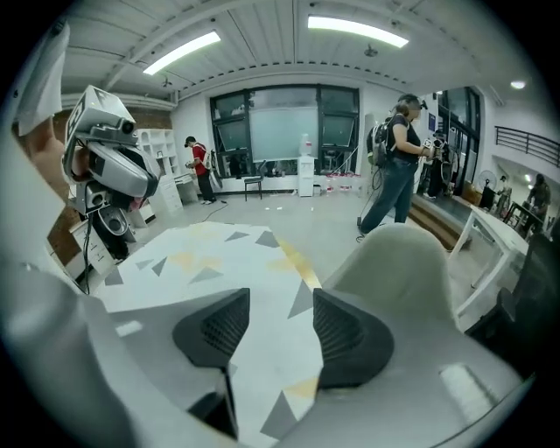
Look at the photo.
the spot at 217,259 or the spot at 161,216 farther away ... The spot at 161,216.
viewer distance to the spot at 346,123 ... 8.2 feet.
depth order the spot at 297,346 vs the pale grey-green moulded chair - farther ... The pale grey-green moulded chair.
